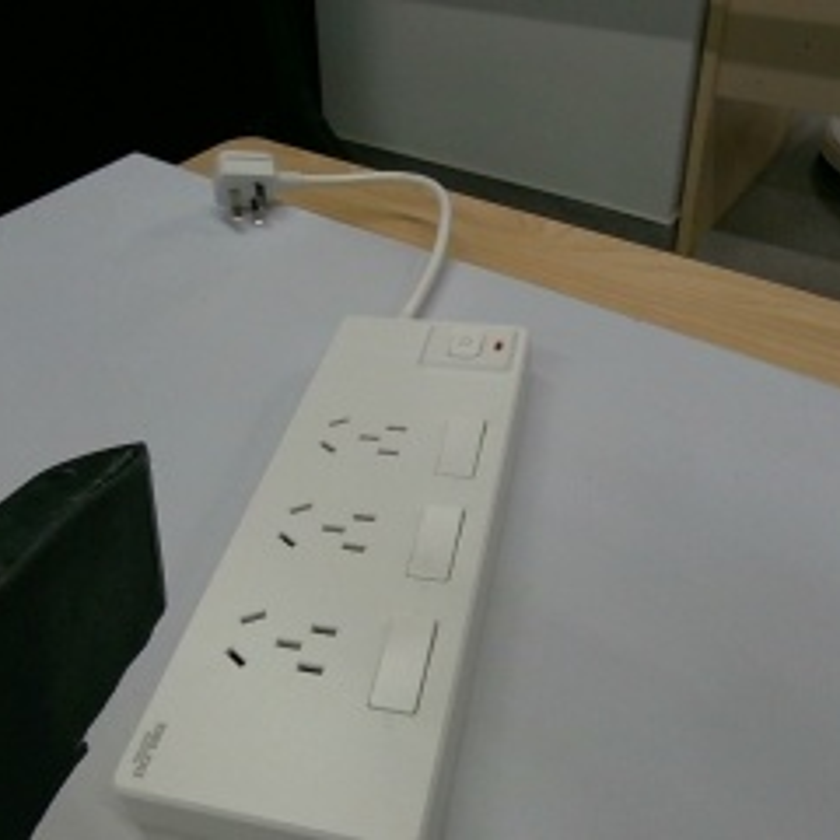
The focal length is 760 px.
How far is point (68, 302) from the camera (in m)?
0.419
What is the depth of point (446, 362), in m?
0.314
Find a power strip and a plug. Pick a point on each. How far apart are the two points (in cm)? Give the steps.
Power strip: pixel (292, 743), depth ≈ 20.2 cm
Plug: pixel (246, 183), depth ≈ 45.9 cm
Offset in the image plane ≈ 24.2 cm
Depth offset = 45.9 − 20.2 = 25.7 cm
Total distance = √(offset in the image plane² + depth offset²) = √(24.2² + 25.7²) = 35.3 cm
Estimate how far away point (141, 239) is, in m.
0.467
